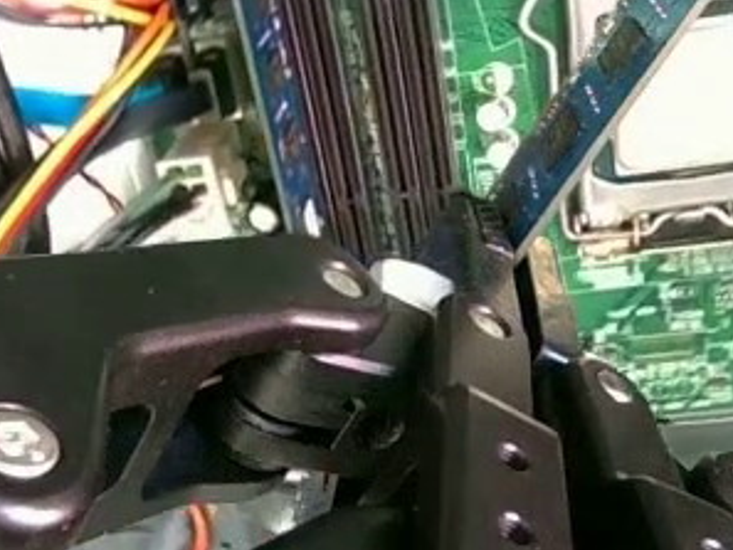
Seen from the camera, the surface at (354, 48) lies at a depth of 8.4 inches.
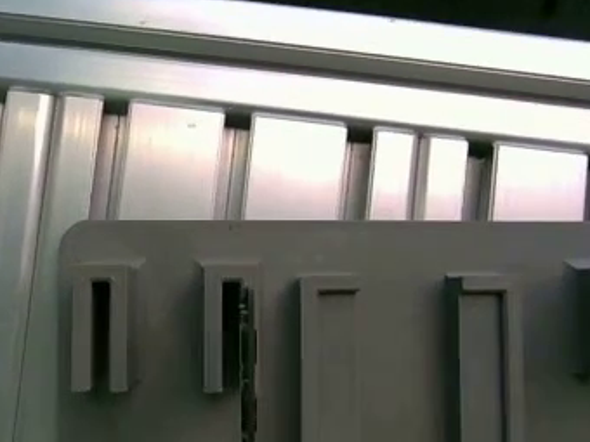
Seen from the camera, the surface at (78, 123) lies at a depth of 8.4 inches.
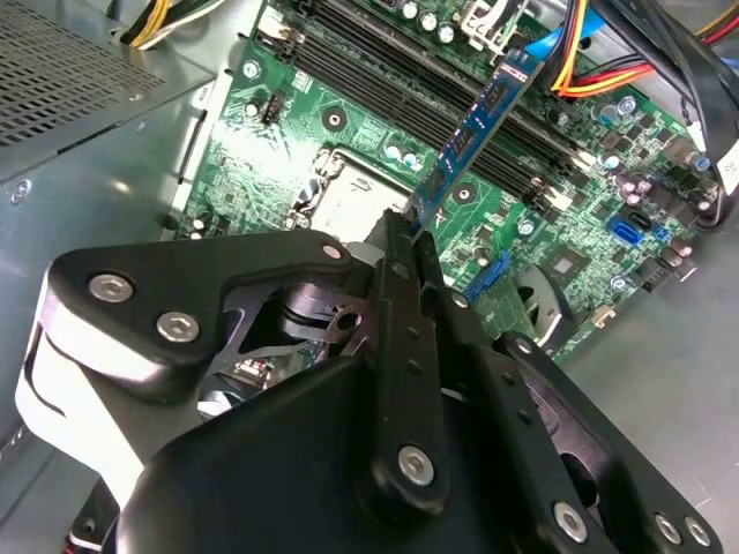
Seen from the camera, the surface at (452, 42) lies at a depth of 7.7 inches.
